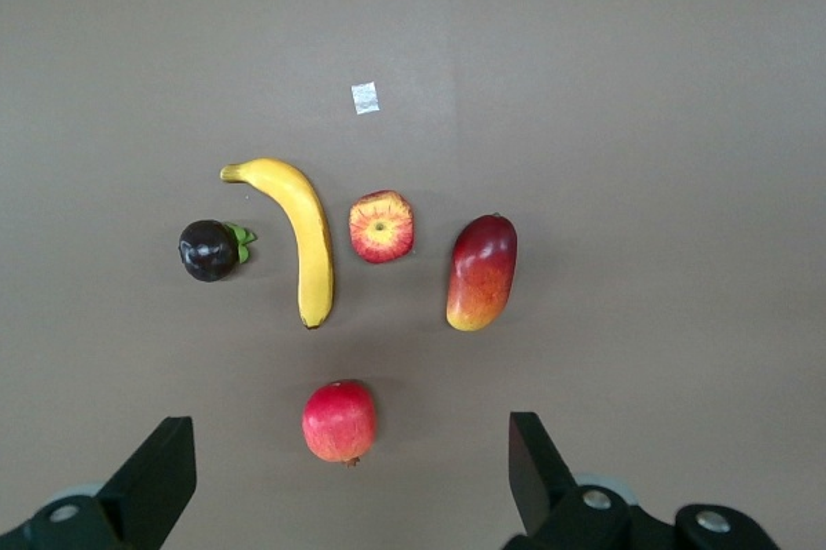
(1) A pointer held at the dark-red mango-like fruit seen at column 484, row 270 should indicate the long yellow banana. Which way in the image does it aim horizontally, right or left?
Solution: left
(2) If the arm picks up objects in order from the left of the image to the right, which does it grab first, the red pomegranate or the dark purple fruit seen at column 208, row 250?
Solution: the dark purple fruit
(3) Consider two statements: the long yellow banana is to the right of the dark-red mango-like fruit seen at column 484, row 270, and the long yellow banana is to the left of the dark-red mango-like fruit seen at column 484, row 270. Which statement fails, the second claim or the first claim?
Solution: the first claim
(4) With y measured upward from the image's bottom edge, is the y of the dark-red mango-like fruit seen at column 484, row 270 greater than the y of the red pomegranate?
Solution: yes
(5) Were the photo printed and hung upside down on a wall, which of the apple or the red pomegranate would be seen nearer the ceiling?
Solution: the red pomegranate
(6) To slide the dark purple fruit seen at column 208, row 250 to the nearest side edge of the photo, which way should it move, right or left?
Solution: left
